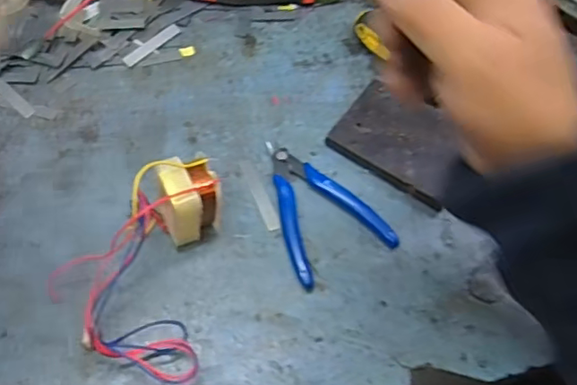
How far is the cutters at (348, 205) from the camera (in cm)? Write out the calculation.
Edges: (266, 142), (397, 246)
True size ≈ 13.0 cm
Apparent size = √((397 − 266)² + (246 − 142)²) = 167 px
Focal length ≈ 570 px
Distance from the camera = focal length × true size / apparent size = 570 × 13.0 / 167 = 44.4 cm
